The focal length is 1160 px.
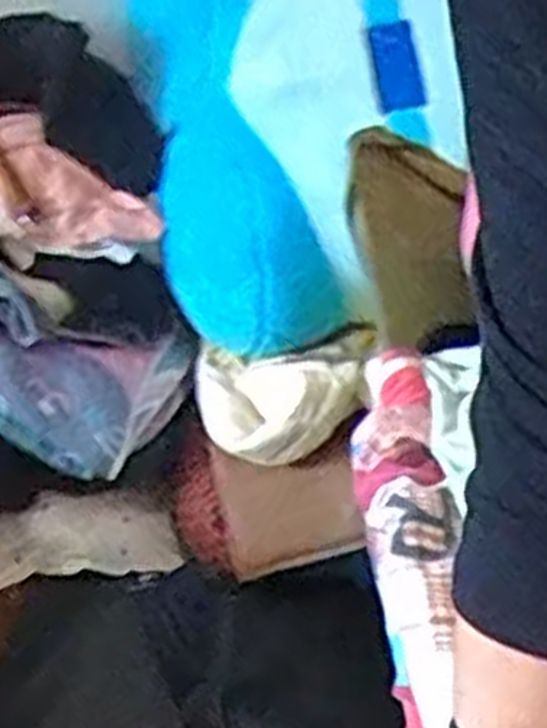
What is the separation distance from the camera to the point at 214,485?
1283mm

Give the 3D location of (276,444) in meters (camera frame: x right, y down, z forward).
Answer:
(0.003, 0.086, 1.233)

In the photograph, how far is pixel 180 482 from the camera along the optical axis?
1.327m

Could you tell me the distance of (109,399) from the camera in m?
1.265

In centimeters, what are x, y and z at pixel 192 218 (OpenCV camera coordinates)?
(-8.9, -15.7, 126.7)

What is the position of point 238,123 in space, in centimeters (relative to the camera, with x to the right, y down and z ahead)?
(-3.8, -25.6, 126.5)

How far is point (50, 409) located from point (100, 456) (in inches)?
3.00

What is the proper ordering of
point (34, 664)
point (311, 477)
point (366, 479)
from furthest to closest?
1. point (311, 477)
2. point (34, 664)
3. point (366, 479)

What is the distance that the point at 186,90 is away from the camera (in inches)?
51.74

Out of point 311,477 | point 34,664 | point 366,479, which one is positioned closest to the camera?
point 366,479

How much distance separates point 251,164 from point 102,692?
0.572 meters

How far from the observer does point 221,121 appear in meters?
1.276

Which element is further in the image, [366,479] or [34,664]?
[34,664]

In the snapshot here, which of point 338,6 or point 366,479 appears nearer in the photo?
point 366,479

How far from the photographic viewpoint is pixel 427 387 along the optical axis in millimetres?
1035

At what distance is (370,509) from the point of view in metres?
0.928

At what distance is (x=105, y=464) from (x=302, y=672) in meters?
0.309

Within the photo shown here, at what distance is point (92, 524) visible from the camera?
4.218ft

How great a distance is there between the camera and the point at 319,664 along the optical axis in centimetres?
115.9

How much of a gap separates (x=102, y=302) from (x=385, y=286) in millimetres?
354

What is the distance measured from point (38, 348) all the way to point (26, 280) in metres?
0.074

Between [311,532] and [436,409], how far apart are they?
32.3cm
